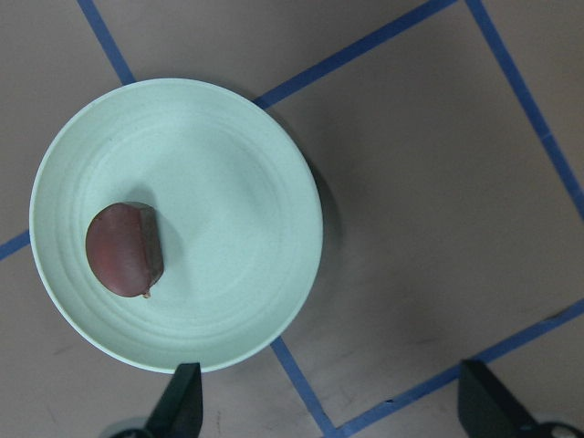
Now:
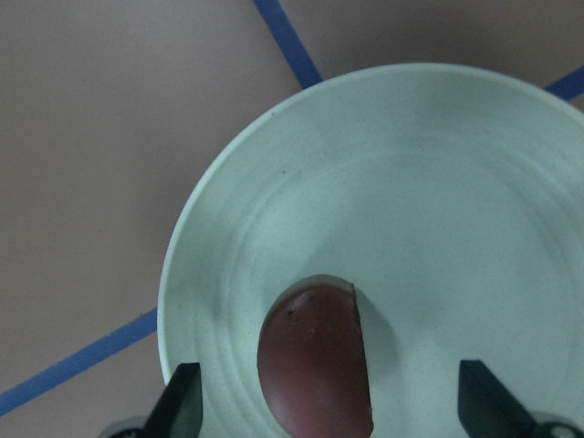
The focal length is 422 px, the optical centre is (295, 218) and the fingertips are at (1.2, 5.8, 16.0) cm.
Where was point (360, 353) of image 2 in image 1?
[143, 240]
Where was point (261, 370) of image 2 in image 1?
[87, 252]
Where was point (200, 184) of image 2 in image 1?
[51, 146]
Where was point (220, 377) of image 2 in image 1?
[75, 265]
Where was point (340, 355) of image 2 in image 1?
[128, 240]
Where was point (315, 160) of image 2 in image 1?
[130, 132]
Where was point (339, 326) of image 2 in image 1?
[129, 224]
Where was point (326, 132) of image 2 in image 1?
[134, 115]
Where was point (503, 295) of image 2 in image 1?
[240, 213]
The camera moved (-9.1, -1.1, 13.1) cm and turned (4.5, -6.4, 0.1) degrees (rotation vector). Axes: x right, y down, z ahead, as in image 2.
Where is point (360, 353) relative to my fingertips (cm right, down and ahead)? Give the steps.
Match in image 1: (143, 240)
Lens distortion: small
With the camera's turn undone = (143, 240) rotated by (-4.5, 6.4, -0.1) degrees = (194, 272)
Parallax in x = 194 - 360 = -166 px
Pixels from centre = 194 - 295 = -101 px
Depth = (focal length * move right - pixels from centre * move ahead) / parallax = (422 * (-9.1) - (-101) * 13.1) / (-166) = (-3840.2 - (-1323.1)) / (-166) = -2517.1 / (-166) = 15.2 cm
Right of the camera = (x - centre x) * depth / focal length = (360 - 295) * 15.2 / 422 = 2.3 cm
Down from the camera = (y - centre y) * depth / focal length = (353 - 218) * 15.2 / 422 = 4.9 cm
From the fingertips = (right, down, depth) - fingertips = (2.3, 4.9, 15.2) - (1.2, 5.8, 16.0) = (1.1, -0.9, -0.8) cm
Between the fingers? maybe
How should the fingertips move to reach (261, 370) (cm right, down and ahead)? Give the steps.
Match in image 1: (87, 252)
Lens distortion: small
With the camera's turn undone = (87, 252) rotated by (-4.5, 6.4, -0.1) degrees = (141, 284)
Parallax in x = 141 - 261 = -120 px
Pixels from centre = 141 - 295 = -154 px
Depth = (focal length * move right - pixels from centre * move ahead) / parallax = (422 * (-9.1) - (-154) * 13.1) / (-120) = (-3840.2 - (-2017.4)) / (-120) = -1822.8 / (-120) = 15.2 cm
Right of the camera = (x - centre x) * depth / focal length = (261 - 295) * 15.2 / 422 = -1.2 cm
Down from the camera = (y - centre y) * depth / focal length = (370 - 218) * 15.2 / 422 = 5.5 cm
From the fingertips = (right, down, depth) - fingertips = (-1.2, 5.5, 15.2) - (1.2, 5.8, 16.0) = (-2.4, -0.3, -0.8) cm
Between the fingers? maybe
